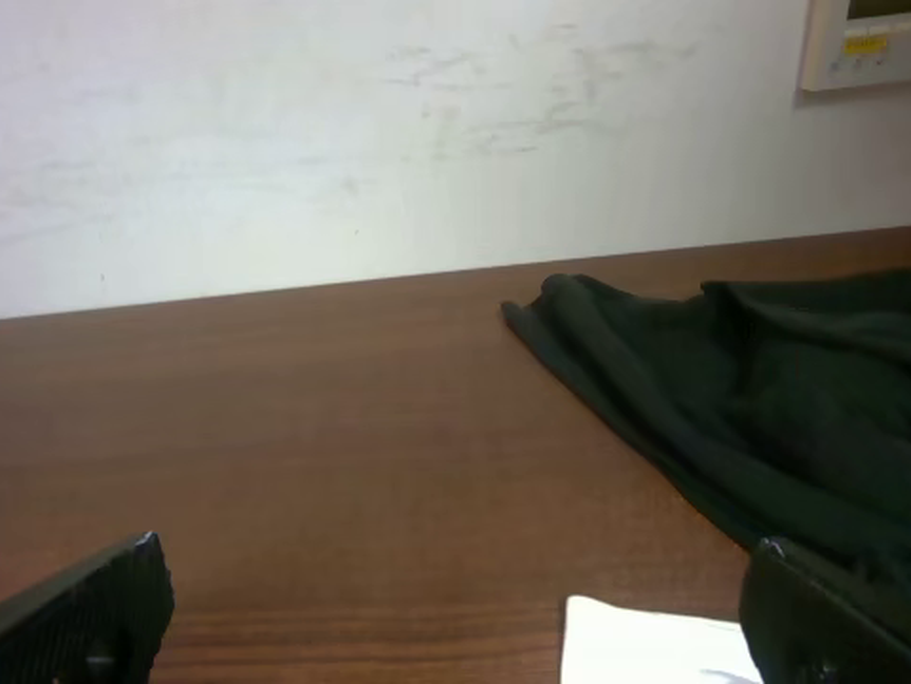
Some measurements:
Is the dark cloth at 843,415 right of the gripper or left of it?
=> Should be right.
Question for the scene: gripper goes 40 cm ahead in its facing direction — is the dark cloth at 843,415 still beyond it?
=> no
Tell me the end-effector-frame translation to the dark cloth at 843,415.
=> Go 19.3 cm to the right, 9.0 cm down and 19.3 cm forward.
